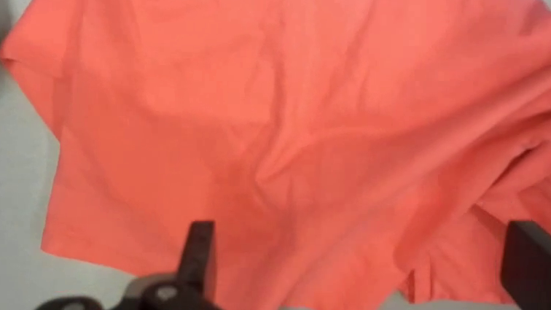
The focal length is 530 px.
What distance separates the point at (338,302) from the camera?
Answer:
41.1 centimetres
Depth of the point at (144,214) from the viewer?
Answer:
41.2 centimetres
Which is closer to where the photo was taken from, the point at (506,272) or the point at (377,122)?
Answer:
The point at (506,272)
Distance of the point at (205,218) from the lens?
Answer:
40.3 centimetres
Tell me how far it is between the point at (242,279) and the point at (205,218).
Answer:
5.5 centimetres
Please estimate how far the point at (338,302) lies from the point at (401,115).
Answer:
15.3 centimetres
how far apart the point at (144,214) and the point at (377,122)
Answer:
19.0 centimetres
